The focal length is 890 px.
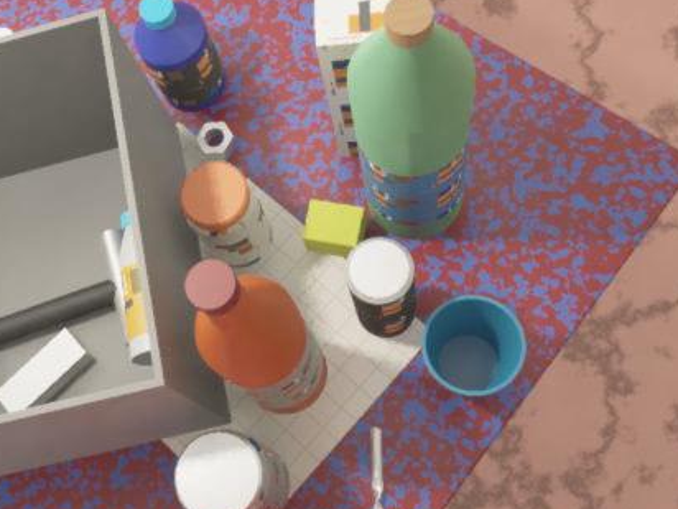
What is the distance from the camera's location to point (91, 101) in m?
0.787

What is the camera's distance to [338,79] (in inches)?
28.03

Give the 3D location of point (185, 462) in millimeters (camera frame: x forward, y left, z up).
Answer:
(653, 114, -153)

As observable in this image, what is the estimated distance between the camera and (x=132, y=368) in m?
0.812

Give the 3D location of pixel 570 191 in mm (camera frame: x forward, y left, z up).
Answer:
(828, -209, 57)

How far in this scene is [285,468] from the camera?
0.758 meters

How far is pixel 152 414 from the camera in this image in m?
0.671

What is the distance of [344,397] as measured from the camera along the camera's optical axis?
0.791m

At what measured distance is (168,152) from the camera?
0.801 meters

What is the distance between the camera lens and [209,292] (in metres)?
0.514

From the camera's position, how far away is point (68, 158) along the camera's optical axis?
87.8 cm

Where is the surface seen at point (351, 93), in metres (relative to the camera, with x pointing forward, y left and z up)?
(0.617, -0.008, 0.112)
